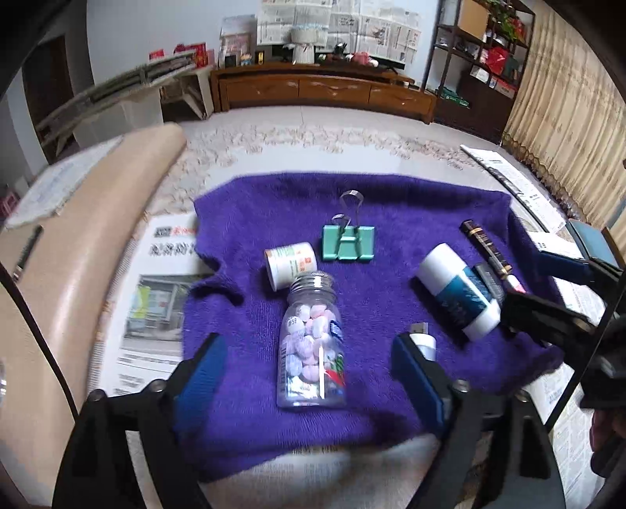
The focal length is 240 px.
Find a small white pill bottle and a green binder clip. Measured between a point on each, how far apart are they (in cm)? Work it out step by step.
Small white pill bottle: at (292, 264), depth ~ 15.6 cm
Green binder clip: at (348, 243), depth ~ 18.9 cm
Offset across the image ~ 4.6 cm
Depth offset = 18.9 - 15.6 = 3.3 cm
Total distance = sqrt(offset across the image**2 + depth offset**2) = sqrt(4.6**2 + 3.3**2) = 5.7 cm
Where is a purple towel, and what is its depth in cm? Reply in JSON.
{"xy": [391, 204], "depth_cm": 23.3}
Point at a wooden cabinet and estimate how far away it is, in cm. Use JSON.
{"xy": [321, 86], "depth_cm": 142.5}
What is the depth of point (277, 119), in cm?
139.4
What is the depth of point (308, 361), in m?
0.119
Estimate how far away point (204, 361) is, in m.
0.084
